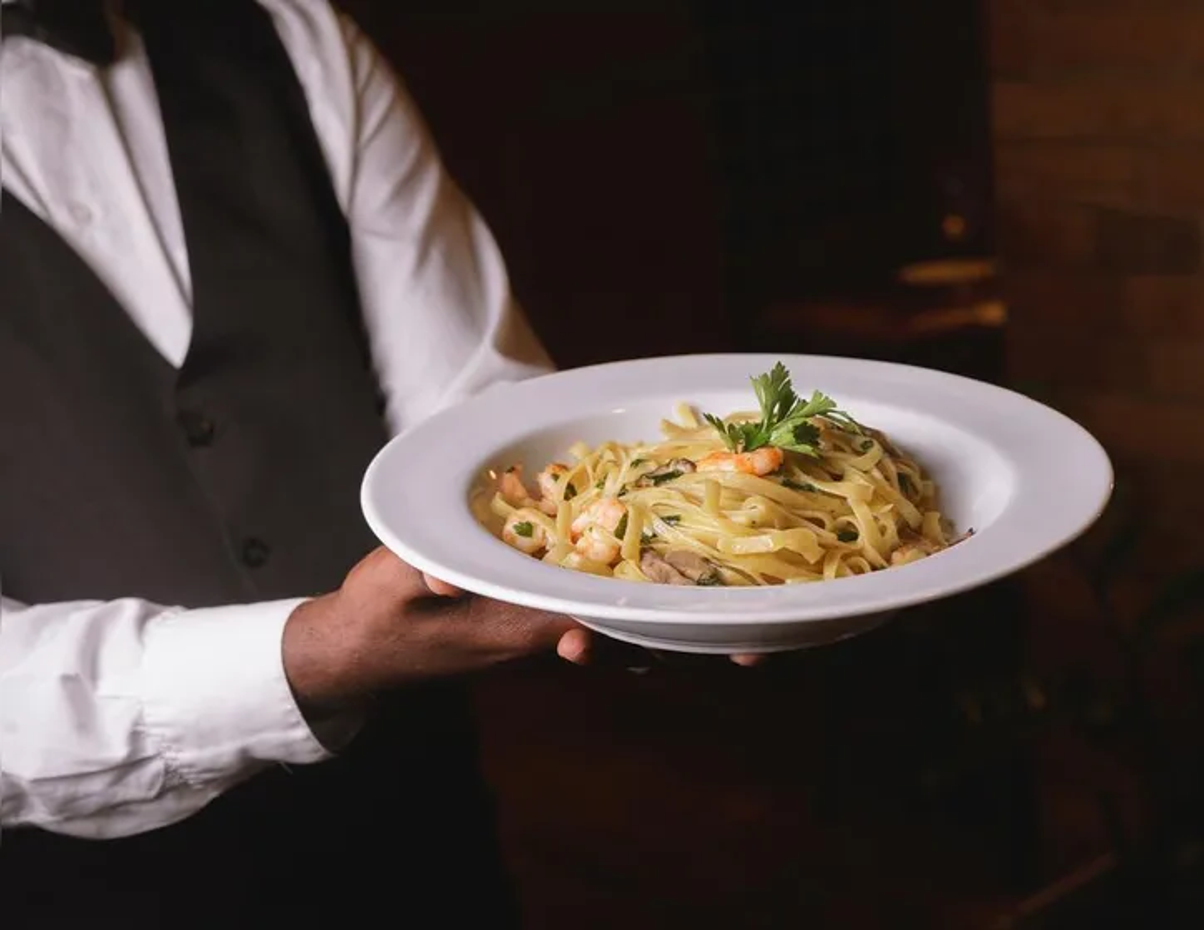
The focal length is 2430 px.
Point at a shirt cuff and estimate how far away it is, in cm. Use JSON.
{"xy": [223, 692], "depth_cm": 108.5}
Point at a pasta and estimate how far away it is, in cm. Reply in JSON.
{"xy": [729, 499], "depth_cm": 97.2}
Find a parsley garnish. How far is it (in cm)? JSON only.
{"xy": [780, 418], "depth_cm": 98.7}
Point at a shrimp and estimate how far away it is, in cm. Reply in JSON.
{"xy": [745, 461], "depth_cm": 97.6}
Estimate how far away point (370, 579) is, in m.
1.01
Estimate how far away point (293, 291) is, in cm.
117.1
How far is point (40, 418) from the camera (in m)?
1.15
